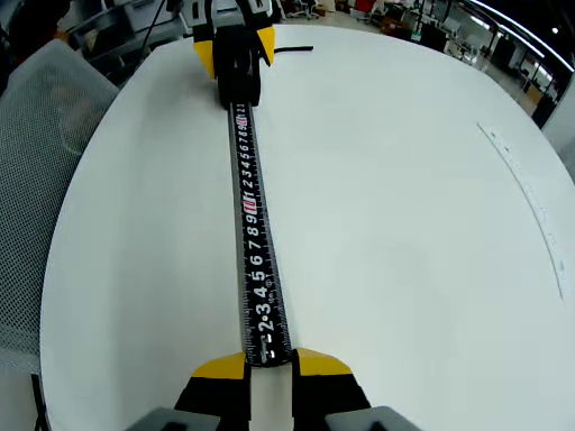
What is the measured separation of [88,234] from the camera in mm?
152

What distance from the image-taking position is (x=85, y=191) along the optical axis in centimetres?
17.7

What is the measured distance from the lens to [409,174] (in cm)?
19.5

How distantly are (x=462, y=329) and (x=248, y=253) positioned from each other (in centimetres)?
16.4

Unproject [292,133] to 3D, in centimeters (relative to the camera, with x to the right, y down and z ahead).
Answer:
(0.5, -7.8, 21.4)

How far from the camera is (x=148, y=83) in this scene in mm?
294

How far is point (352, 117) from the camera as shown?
9.22 inches

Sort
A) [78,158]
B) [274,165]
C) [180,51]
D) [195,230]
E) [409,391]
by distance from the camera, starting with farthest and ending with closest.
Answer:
1. [180,51]
2. [78,158]
3. [274,165]
4. [195,230]
5. [409,391]

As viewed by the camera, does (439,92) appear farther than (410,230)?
Yes

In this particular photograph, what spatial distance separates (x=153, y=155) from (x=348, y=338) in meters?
0.225

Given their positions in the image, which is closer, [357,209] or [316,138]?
[357,209]

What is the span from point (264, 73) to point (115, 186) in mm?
238

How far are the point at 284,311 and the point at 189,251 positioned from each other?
0.247 ft

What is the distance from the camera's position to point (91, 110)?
9.81 inches

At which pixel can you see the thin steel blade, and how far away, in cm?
(249, 212), 15.6 cm

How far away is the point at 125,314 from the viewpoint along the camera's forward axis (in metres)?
0.122

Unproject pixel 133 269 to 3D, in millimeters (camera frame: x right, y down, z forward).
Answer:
(-109, 36, 139)

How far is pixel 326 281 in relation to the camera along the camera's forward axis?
14.2 centimetres
